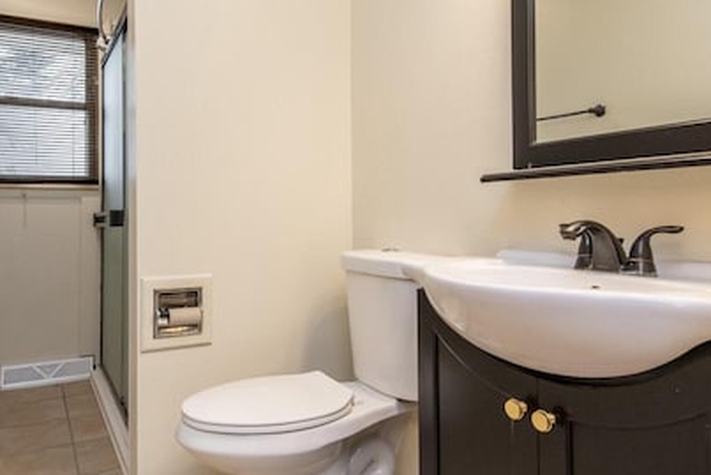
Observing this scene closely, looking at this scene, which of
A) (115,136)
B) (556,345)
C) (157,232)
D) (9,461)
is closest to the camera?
(556,345)

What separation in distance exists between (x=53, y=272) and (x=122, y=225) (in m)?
0.88

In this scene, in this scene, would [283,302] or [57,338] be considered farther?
[57,338]

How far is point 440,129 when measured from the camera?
4.93ft

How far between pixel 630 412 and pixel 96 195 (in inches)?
110

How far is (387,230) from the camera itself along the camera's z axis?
67.8 inches

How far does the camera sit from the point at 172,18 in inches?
59.2

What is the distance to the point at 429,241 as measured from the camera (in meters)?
1.55

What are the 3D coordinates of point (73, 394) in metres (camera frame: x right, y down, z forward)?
(-1.45, 0.80, 2.54)

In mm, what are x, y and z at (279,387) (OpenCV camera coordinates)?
(-209, 397, 1391)

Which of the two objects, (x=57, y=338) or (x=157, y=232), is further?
(x=57, y=338)

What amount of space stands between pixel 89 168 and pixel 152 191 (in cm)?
160

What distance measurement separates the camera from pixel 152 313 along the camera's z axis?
4.98 feet

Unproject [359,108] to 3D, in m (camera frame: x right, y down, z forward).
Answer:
(0.01, -0.47, 1.84)

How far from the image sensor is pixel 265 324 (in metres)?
1.73

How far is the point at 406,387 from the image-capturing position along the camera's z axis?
1.38 metres

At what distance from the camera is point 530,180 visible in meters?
1.28

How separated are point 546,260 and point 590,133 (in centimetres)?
29

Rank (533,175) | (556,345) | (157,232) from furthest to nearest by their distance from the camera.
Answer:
(157,232)
(533,175)
(556,345)

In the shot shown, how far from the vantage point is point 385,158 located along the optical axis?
172 cm

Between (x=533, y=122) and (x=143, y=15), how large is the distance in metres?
1.15

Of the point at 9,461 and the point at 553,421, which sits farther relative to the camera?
the point at 9,461

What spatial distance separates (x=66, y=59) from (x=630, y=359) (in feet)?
10.0
